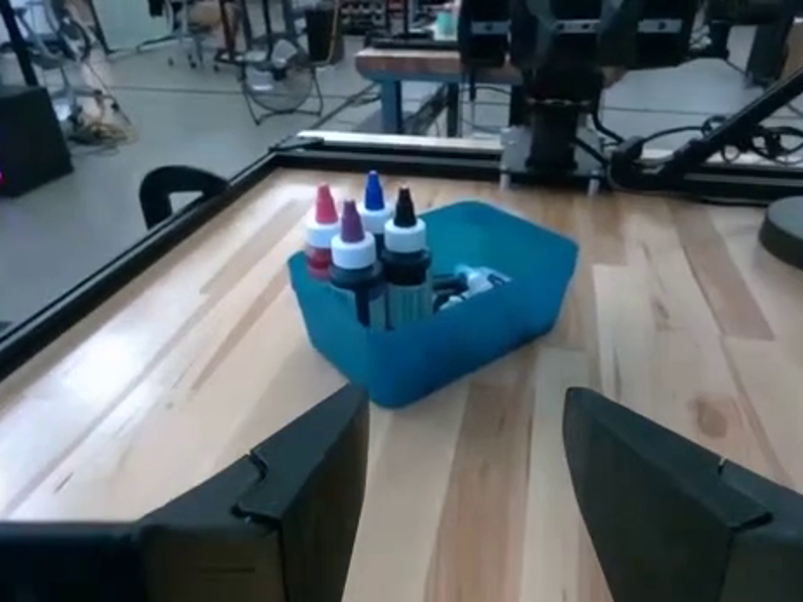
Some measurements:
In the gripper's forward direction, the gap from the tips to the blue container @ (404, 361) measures 212 mm.
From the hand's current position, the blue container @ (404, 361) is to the left.
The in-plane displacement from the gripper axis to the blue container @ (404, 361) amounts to 23 mm left and 85 mm down.
